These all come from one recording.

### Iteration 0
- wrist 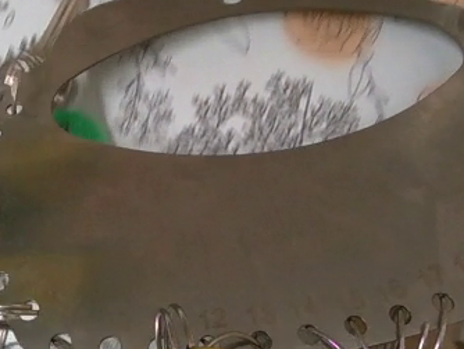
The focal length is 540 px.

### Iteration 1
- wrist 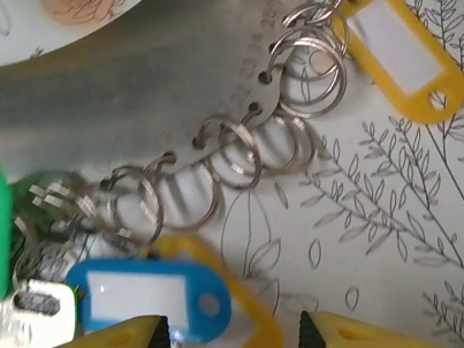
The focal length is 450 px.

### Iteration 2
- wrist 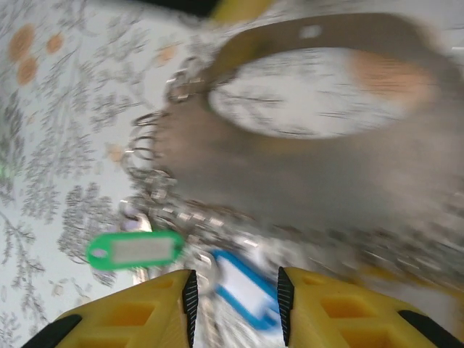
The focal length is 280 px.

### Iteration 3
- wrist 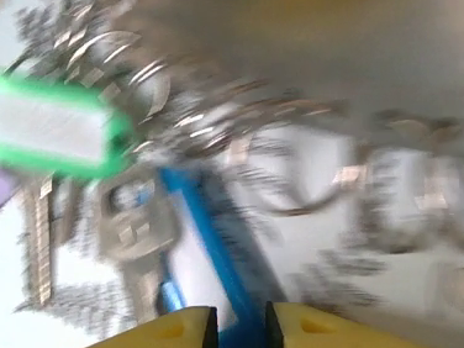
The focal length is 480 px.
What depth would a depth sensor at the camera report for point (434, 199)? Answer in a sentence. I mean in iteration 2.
The distance between the lens and point (434, 199) is 11.7 cm.

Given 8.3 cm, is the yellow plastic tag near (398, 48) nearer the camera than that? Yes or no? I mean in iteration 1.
No.

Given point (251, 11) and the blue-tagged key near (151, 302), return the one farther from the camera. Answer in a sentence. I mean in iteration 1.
Between point (251, 11) and the blue-tagged key near (151, 302), the one lying at greater depth is point (251, 11).

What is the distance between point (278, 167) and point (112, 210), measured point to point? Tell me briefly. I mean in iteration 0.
Straight-line distance, point (278, 167) to point (112, 210): 4.3 cm.

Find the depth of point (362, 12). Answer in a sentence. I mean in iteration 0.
Relative to the camera, point (362, 12) sits at a depth of 17.2 cm.

